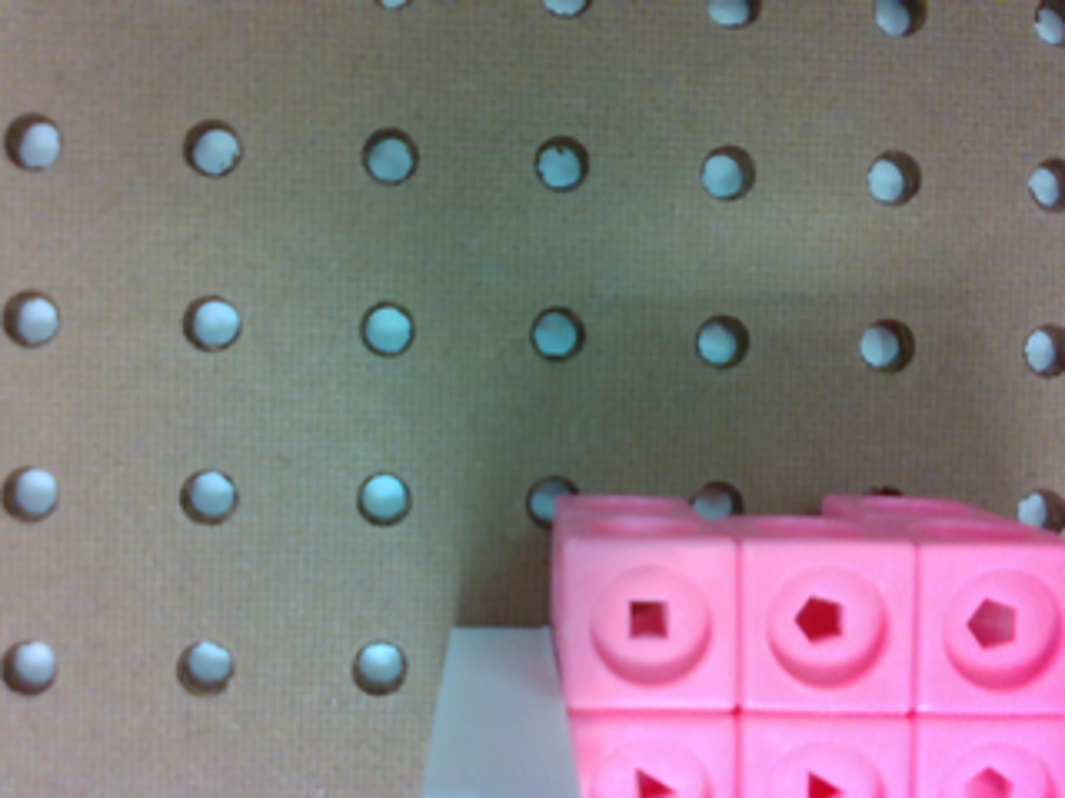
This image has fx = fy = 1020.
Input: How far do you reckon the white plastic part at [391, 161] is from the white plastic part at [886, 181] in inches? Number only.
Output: 3.0
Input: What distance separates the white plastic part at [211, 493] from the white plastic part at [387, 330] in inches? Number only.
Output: 1.4
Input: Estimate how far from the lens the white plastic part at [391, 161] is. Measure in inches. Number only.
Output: 6.0
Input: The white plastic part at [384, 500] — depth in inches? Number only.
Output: 6.1
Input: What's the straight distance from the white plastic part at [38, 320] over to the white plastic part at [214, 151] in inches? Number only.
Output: 1.4
